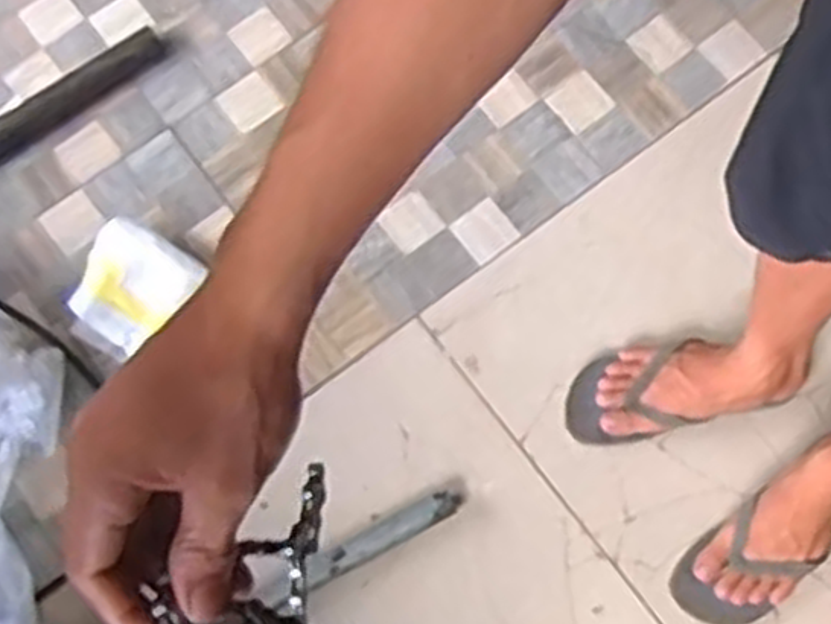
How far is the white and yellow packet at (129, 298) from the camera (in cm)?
128.8
